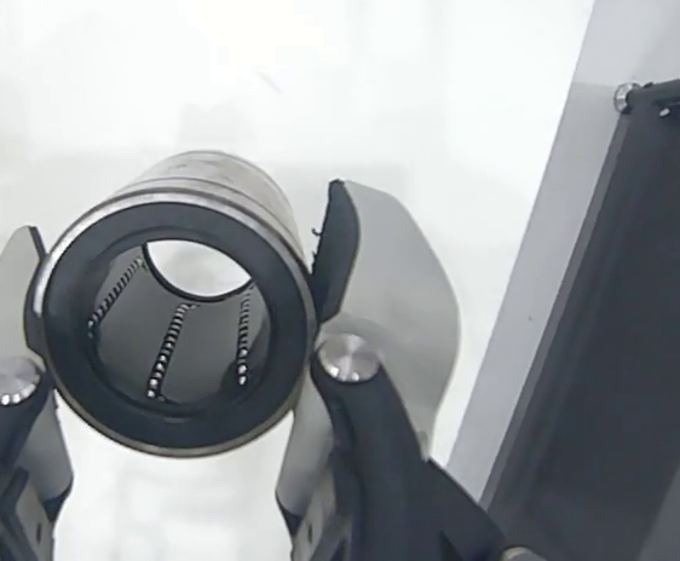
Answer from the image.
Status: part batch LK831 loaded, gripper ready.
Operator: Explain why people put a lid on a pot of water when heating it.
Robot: A lid traps heat and steam, so the water boils faster and uses less energy.
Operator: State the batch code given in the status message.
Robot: LK831
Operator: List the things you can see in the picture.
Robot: A hollow metal cylinder, two gripper jaws, a pale background surface and a dark panel with a grey border are in view.
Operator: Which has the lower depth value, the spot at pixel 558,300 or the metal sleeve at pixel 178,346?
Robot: the metal sleeve at pixel 178,346
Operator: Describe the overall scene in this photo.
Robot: A two-jawed gripper holds a hollow metal cylinder with a dark ring around its open end and rows of small shiny balls along its inside. The background is bright and mostly white, with a dark panel with a lighter grey border on the right.
